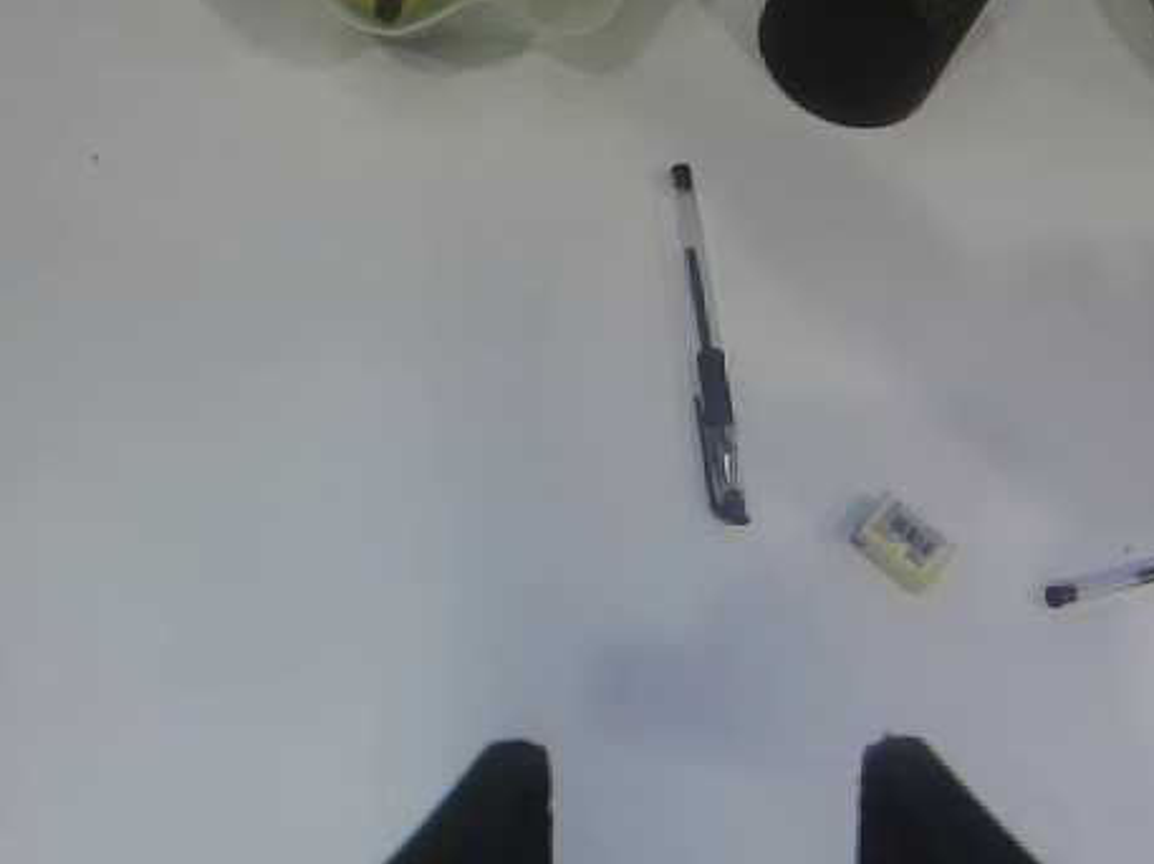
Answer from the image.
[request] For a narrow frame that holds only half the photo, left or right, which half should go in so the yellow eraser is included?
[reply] right
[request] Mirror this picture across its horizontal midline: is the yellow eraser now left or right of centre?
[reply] right
